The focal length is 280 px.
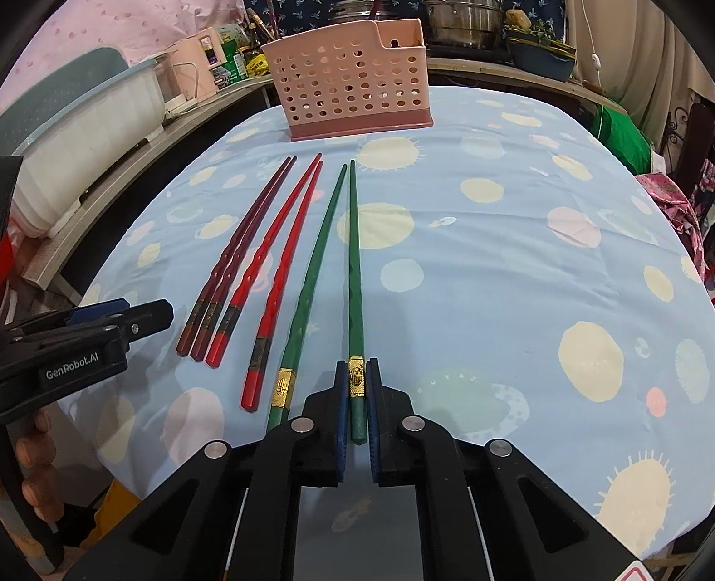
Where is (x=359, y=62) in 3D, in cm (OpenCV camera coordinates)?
(0.1, -25.4, 23.6)

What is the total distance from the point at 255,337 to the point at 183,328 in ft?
0.21

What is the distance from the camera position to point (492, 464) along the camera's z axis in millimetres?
54

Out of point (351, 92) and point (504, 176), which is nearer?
point (504, 176)

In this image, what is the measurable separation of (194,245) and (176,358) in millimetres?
115

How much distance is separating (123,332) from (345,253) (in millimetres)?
141

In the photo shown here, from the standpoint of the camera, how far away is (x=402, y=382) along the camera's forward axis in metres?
0.12

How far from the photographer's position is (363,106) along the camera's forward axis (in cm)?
28.1

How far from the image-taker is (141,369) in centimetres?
14.9

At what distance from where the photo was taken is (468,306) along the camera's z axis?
13.9 centimetres

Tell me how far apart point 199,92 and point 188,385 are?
86.9 centimetres

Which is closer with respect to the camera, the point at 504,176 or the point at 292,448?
the point at 292,448

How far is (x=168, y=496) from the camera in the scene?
1.56 inches

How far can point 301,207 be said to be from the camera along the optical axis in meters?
0.21

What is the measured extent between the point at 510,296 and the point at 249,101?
82.7 centimetres

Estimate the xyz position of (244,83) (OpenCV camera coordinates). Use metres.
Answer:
(-0.335, -0.623, 0.621)

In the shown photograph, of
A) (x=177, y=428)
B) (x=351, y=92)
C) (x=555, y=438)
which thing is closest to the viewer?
(x=555, y=438)

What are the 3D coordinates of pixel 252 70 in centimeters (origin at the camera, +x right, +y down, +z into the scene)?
(-41.5, -88.1, 80.3)

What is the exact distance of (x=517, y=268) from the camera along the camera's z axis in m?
0.15

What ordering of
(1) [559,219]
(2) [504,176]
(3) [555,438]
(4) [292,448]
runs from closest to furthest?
(4) [292,448] → (3) [555,438] → (1) [559,219] → (2) [504,176]

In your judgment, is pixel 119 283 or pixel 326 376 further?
pixel 119 283

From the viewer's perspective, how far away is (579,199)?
0.18 meters

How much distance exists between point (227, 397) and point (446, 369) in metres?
0.11
